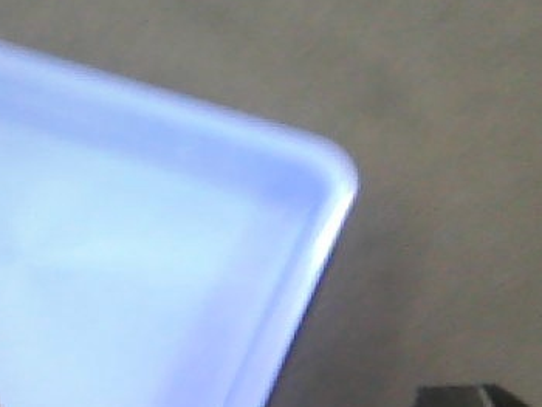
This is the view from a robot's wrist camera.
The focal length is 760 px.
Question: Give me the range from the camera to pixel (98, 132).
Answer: 50.5 cm

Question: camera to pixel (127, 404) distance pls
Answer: 39.7 cm

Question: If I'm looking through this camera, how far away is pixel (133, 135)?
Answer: 49.6 cm

